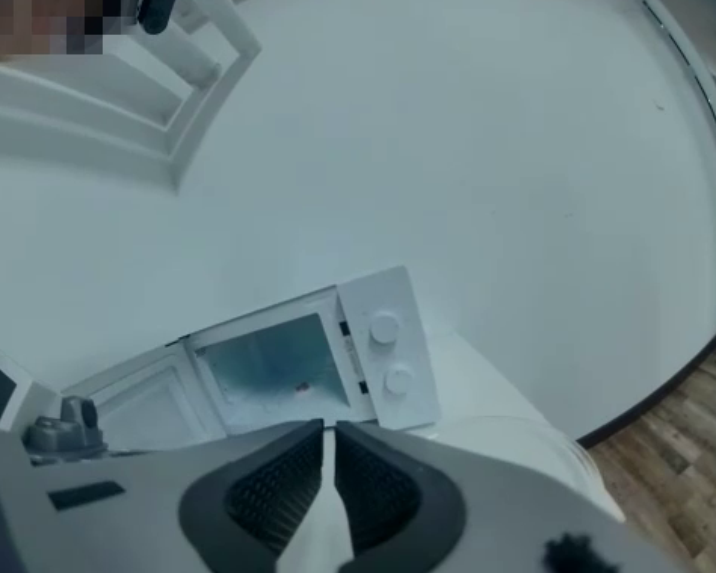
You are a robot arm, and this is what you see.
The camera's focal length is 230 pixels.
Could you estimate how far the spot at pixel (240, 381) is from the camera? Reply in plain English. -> Looking through the camera, the spot at pixel (240, 381) is about 49.3 cm away.
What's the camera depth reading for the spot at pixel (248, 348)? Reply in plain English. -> The spot at pixel (248, 348) has a depth from the camera of 56.8 cm.
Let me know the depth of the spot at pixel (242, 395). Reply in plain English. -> Relative to the camera, the spot at pixel (242, 395) sits at a depth of 47.2 cm.
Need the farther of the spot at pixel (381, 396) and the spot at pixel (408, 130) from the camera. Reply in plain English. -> Between the spot at pixel (408, 130) and the spot at pixel (381, 396), the one that lies farther from the camera is the spot at pixel (408, 130).
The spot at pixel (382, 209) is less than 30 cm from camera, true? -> no
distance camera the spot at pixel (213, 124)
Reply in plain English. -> The depth of the spot at pixel (213, 124) is 68.9 cm.
